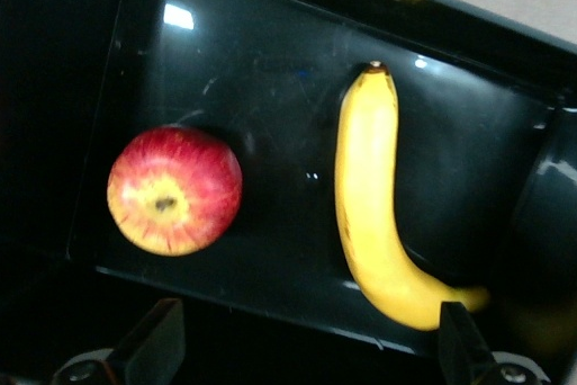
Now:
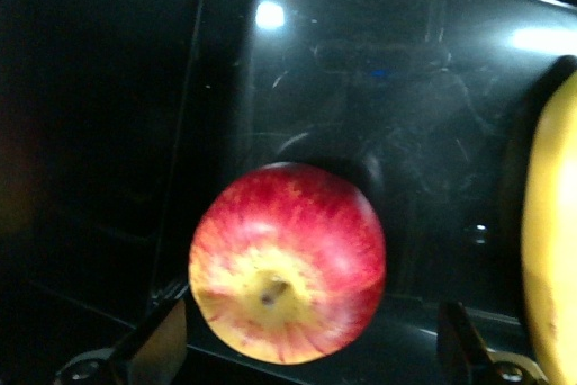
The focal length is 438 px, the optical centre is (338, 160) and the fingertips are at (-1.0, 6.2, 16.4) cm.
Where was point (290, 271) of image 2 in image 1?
[175, 188]
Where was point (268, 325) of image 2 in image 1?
[160, 223]
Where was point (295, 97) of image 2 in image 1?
[186, 83]
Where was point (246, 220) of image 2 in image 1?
[147, 154]
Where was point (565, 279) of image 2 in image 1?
[352, 199]
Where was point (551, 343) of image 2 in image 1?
[347, 241]
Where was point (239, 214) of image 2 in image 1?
[142, 151]
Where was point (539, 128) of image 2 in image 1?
[342, 108]
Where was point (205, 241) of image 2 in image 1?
[119, 169]
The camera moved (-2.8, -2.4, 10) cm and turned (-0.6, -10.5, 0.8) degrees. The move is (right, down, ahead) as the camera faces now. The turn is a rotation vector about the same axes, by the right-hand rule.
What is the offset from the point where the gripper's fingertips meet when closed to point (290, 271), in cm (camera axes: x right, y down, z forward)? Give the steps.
Same point in image 1: (175, 188)
Lens distortion: small
Without the rotation = (175, 188) rotated by (0.6, 10.5, -0.8) degrees = (262, 184)
Disparity in y = 184 − 271 = -87 px
Pixels from centre = 184 − 160 = 24 px
Depth = (focal length × move down − pixels from centre × move ahead) / disparity = (438 × (-2.4) − 24 × 10) / (-87) = (-1051.2 − 240) / (-87) = -1291.2 / (-87) = 14.8 cm
Right of the camera = (x − centre x) × depth / focal length = (290 − 338) × 14.8 / 438 = -1.6 cm
Down from the camera = (y − centre y) × depth / focal length = (271 − 160) × 14.8 / 438 = 3.8 cm
From the fingertips = (right, down, depth) − fingertips = (-1.6, 3.8, 14.8) − (-1.0, 6.2, 16.4) = (-0.6, -2.4, -1.6) cm
Would the fingertips close on that exact spot? no
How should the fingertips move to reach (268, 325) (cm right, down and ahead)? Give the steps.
Same point in image 1: (160, 223)
Lens distortion: small
Without the rotation = (160, 223) rotated by (0.6, 10.5, -0.8) degrees = (249, 217)
Disparity in y = 217 − 325 = -108 px
Pixels from centre = 217 − 160 = 57 px
Depth = (focal length × move down − pixels from centre × move ahead) / disparity = (438 × (-2.4) − 57 × 10) / (-108) = (-1051.2 − 570) / (-108) = -1621.2 / (-108) = 15.0 cm
Right of the camera = (x − centre x) × depth / focal length = (268 − 338) × 15.0 / 438 = -2.4 cm
Down from the camera = (y − centre y) × depth / focal length = (325 − 160) × 15.0 / 438 = 5.7 cm
From the fingertips = (right, down, depth) − fingertips = (-2.4, 5.7, 15.0) − (-1.0, 6.2, 16.4) = (-1.4, -0.5, -1.4) cm
Would the fingertips close on that exact spot? yes
